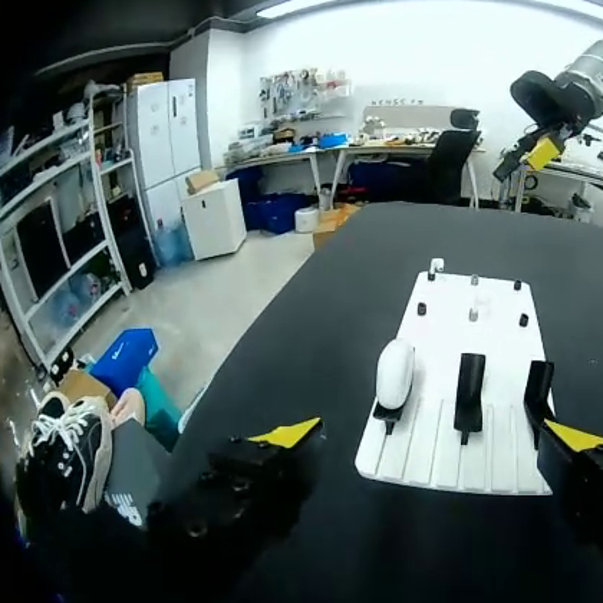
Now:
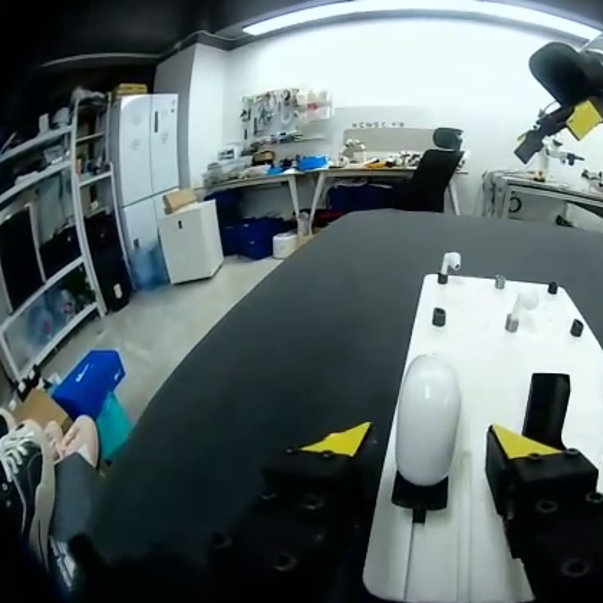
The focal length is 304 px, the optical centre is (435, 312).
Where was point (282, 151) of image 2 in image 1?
[302, 128]
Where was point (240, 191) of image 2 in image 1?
[262, 168]
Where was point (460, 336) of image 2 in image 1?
[434, 323]
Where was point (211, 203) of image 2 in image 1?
[233, 181]
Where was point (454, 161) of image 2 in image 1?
[471, 141]
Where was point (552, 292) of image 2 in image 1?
[516, 288]
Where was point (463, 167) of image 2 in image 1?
[480, 145]
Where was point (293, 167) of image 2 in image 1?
[314, 145]
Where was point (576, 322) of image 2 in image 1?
[523, 316]
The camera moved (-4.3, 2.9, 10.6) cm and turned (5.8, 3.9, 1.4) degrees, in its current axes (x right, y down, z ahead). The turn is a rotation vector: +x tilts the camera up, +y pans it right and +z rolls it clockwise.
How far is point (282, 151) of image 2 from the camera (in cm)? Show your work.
In image 1: (302, 128)
Lens distortion: too large to triangulate
Depth by eye ≈ 261.9 cm
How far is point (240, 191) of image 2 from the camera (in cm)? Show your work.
In image 1: (262, 168)
Lens distortion: too large to triangulate
Depth by eye ≈ 264.8 cm
